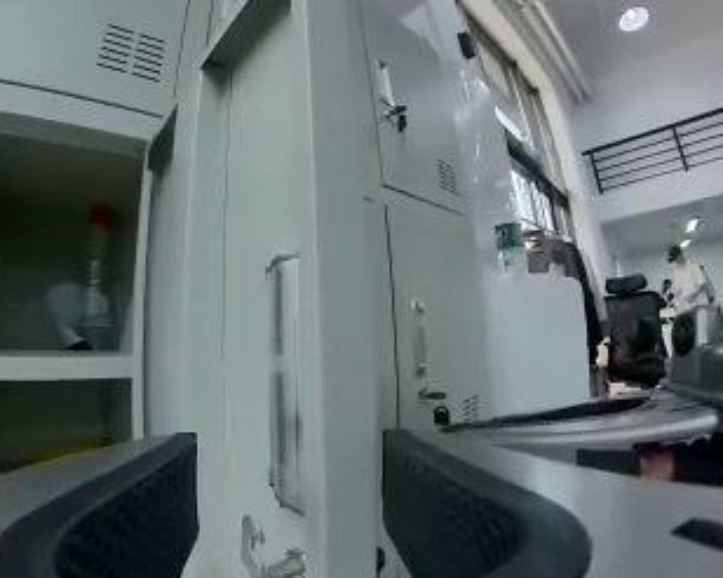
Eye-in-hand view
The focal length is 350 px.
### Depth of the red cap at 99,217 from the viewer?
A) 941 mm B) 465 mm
B)

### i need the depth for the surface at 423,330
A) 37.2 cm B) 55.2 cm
B)

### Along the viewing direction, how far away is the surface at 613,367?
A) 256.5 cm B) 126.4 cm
A)

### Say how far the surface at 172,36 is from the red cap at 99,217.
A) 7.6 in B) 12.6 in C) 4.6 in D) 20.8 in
B)

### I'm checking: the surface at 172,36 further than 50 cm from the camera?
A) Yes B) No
B)

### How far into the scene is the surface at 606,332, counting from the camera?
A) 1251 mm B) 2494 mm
B)

